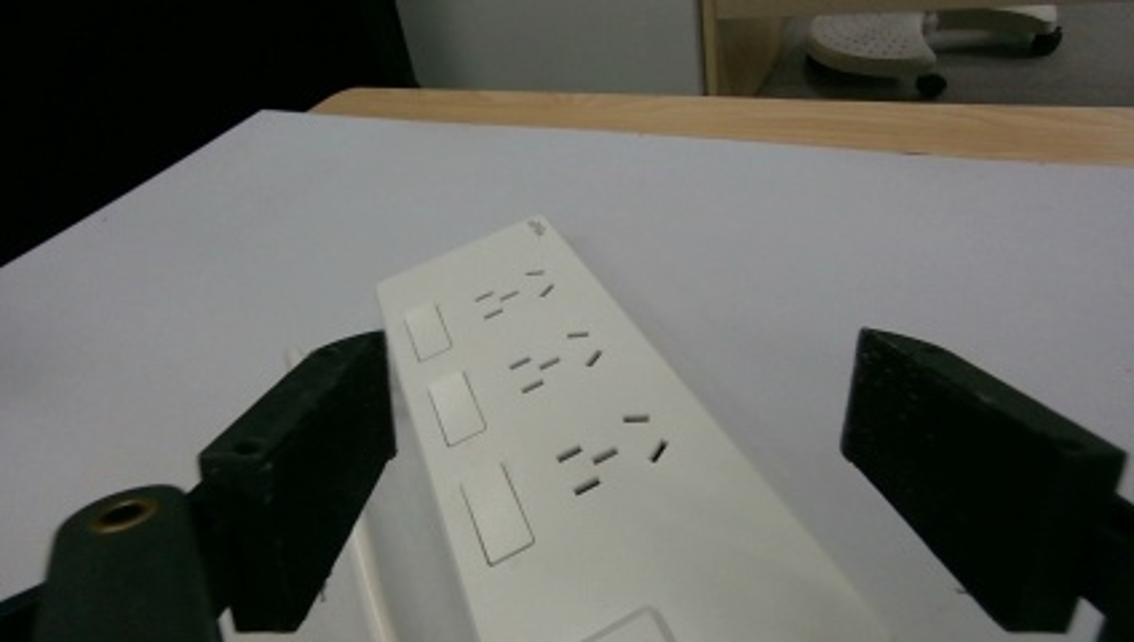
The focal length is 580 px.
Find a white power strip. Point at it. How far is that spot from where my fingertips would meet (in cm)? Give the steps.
Where the fingertips would meet: at (612, 354), depth ≈ 11.2 cm
White power strip: at (624, 533), depth ≈ 15.2 cm
Ahead = object depth - fingertip depth = 15.2 - 11.2 = 4.0 cm
Right of the fingertips ≈ 0.7 cm
Down from the fingertips ≈ 4.9 cm
Total distance = sqrt(ahead^2 + right^2 + down^2) = sqrt(4.0^2 + 0.7^2 + 4.9^2) = 6.4 cm
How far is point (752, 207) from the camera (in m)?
0.284
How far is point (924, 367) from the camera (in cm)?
8.4
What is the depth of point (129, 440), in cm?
25.8
